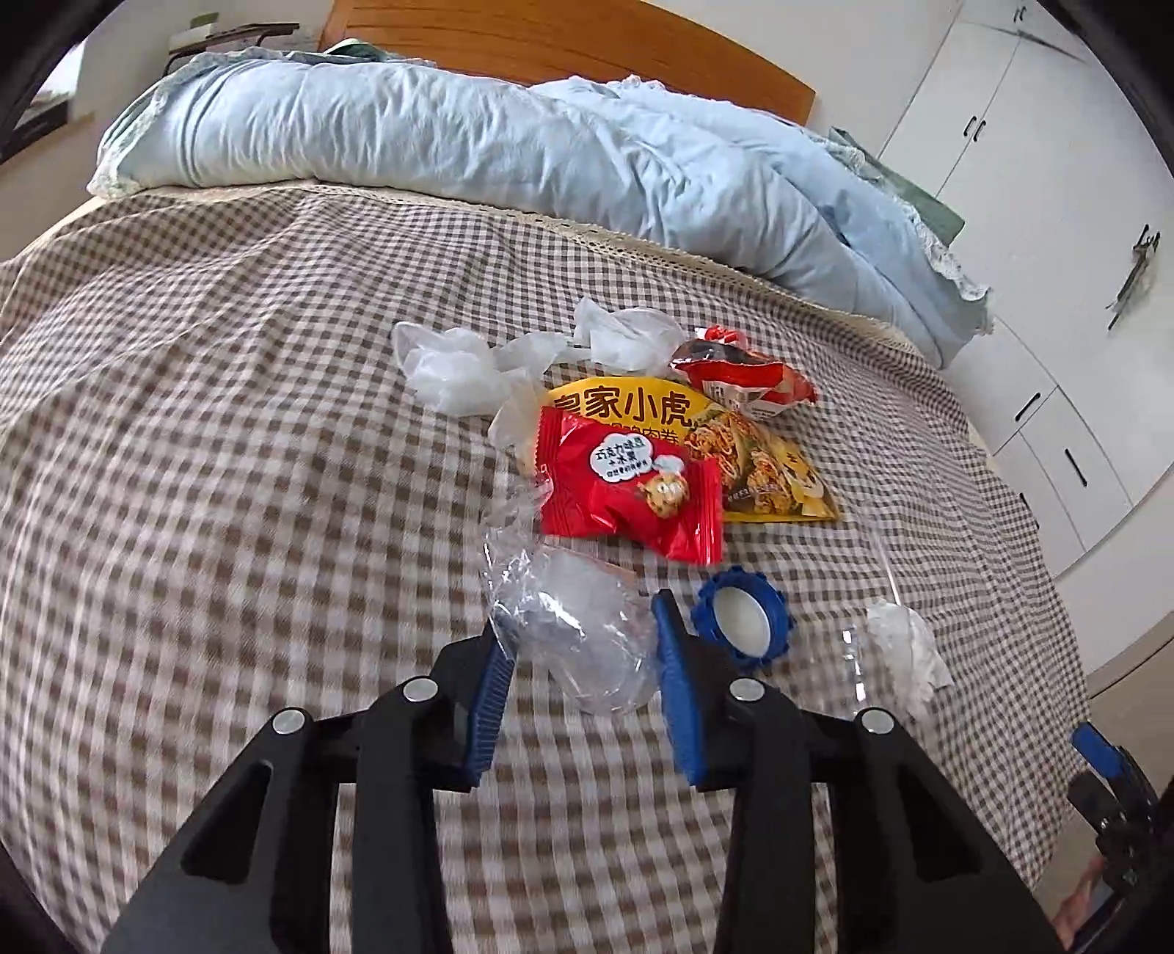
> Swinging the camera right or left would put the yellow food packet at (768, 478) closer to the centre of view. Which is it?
Right
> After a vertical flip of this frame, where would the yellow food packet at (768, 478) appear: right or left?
Right
